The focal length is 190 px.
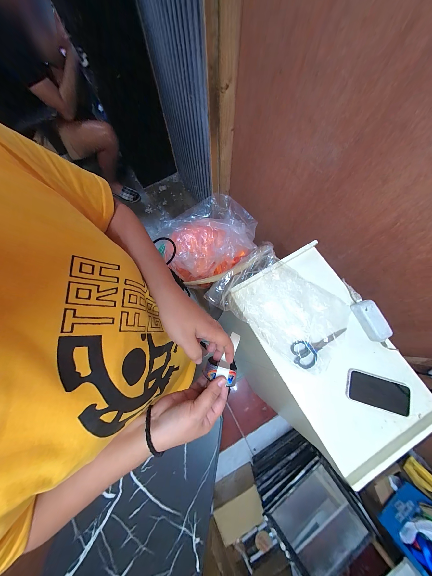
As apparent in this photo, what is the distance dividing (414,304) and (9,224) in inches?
35.28

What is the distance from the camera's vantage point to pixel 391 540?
0.74 meters

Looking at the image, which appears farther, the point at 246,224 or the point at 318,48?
the point at 246,224

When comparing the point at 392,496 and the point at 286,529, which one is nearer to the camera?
the point at 392,496

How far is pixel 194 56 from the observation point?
27.24 inches

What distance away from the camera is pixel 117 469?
0.24 metres

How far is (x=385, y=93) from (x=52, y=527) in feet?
3.00

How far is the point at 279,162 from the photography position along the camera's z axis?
726 millimetres

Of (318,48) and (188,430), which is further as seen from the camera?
(318,48)

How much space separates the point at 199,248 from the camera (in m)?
0.73

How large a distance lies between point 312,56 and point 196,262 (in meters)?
0.61

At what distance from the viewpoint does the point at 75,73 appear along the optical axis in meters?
1.22

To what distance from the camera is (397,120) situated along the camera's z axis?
0.40 m

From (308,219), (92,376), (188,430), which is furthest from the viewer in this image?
(308,219)

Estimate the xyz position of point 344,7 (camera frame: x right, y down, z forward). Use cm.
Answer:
(24.8, -54.1, 35.9)

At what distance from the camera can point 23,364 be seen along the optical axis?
0.14 m

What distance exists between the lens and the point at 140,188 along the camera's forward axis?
162.7 centimetres

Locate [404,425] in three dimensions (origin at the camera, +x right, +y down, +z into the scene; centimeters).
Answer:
(44.9, 32.8, 44.2)

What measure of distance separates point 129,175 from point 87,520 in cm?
197.5

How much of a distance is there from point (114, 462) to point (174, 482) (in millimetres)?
417

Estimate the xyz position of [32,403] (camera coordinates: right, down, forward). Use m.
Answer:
(-0.144, 0.090, 0.146)

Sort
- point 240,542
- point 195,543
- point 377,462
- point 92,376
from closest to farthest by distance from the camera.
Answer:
point 92,376 → point 377,462 → point 195,543 → point 240,542

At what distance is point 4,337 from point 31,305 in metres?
0.03
